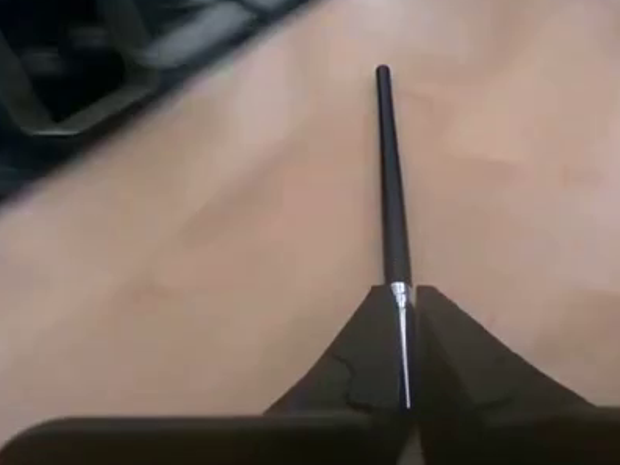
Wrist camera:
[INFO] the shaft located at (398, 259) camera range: 11 cm
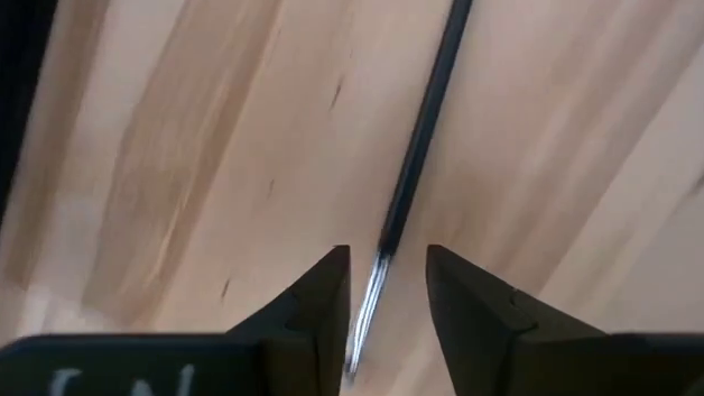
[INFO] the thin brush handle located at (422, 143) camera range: 11 cm
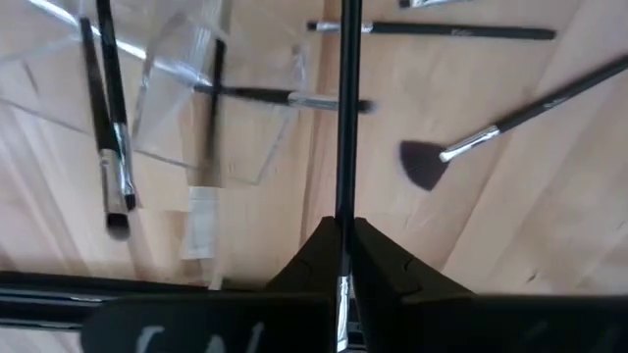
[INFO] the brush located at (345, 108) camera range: 9 cm
